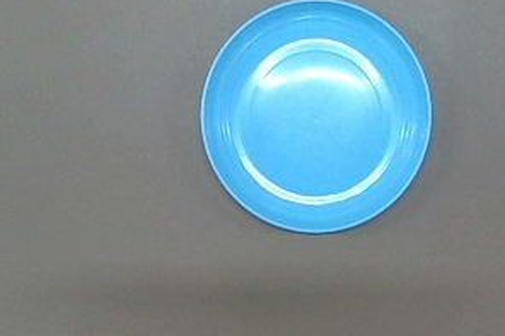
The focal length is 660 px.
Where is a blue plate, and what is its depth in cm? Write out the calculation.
Position in the image: (314, 92)
Edge pixels: (235, 197), (399, 33)
Size in the image = √((399 − 235)² + (197 − 33)²) = 232 px
Physical size ≈ 19.7 cm
Depth = focal length × physical size ÷ size in the image = 660 × 19.7 ÷ 232 = 56.0 cm
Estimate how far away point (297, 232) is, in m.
0.609
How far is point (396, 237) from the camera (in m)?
0.610
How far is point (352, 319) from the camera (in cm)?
62.5
